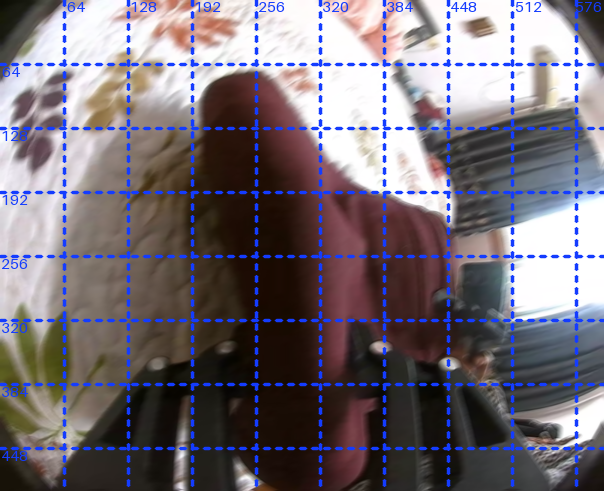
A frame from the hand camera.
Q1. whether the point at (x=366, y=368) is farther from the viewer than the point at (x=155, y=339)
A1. No.

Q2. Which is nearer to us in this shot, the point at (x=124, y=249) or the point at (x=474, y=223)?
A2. The point at (x=124, y=249).

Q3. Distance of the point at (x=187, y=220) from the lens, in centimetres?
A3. 13.4 centimeters.

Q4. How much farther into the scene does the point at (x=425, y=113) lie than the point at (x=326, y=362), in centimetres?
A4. 158.4 centimeters.

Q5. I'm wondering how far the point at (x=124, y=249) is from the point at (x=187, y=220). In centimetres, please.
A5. 4.5 centimeters.

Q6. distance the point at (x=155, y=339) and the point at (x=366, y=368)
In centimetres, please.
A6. 11.0 centimeters.

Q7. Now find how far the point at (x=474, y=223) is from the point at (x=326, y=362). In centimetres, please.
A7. 282.1 centimeters.

